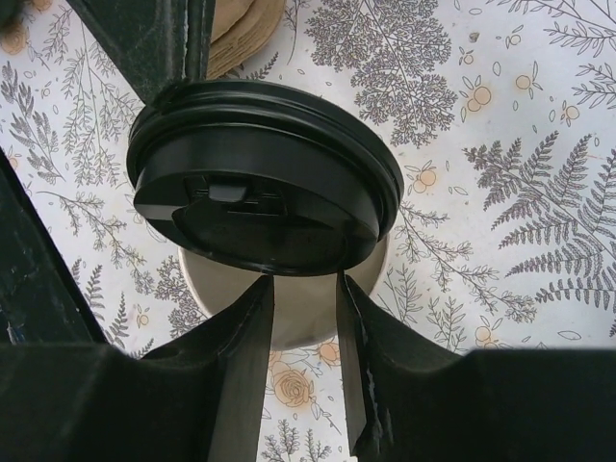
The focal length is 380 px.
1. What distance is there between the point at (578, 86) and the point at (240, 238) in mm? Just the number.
225
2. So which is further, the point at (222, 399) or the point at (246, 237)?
point at (246, 237)
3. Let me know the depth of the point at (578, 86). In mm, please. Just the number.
223
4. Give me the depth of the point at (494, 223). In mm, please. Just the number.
236
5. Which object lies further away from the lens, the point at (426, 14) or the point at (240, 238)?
point at (426, 14)
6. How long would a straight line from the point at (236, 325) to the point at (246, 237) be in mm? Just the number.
42
